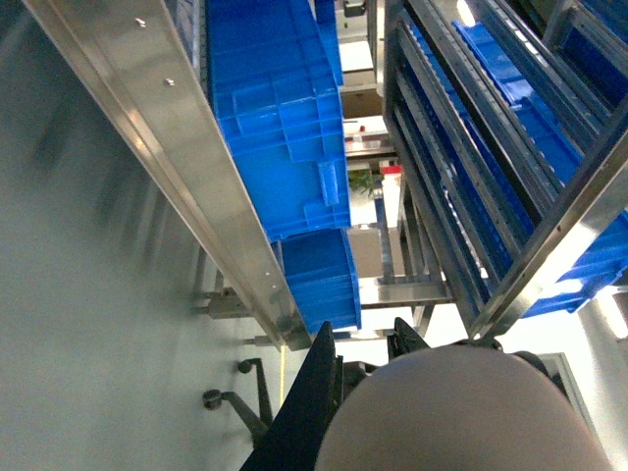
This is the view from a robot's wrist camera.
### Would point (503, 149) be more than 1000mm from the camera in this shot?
nope

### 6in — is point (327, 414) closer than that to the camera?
yep

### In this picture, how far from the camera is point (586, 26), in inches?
about 50.8in

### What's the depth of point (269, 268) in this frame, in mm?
about 740mm

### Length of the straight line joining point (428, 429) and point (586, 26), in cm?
about 166.0cm

